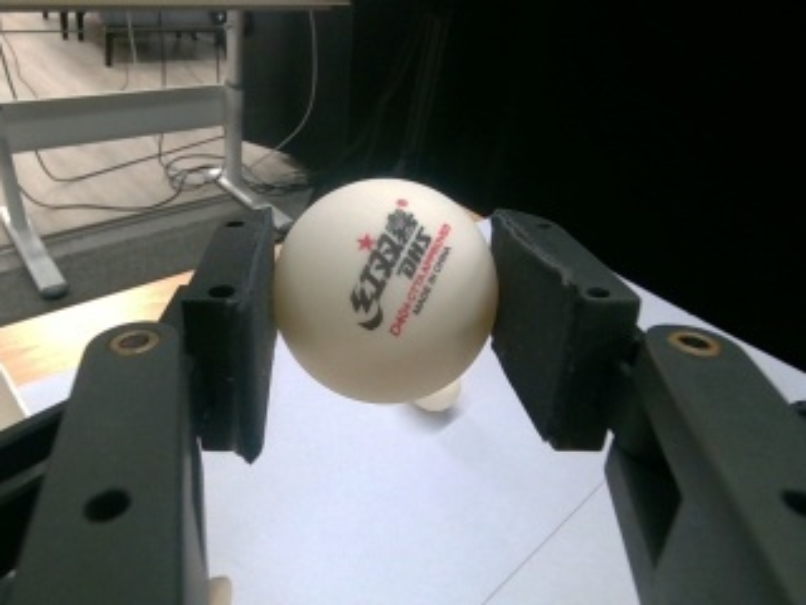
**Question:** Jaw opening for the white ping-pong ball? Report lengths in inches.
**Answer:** Around 1.7 inches

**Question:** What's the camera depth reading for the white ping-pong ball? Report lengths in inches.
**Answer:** Around 4.0 inches

